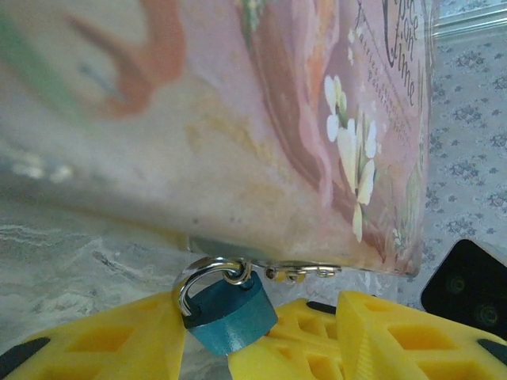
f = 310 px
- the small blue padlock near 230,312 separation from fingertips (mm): 10
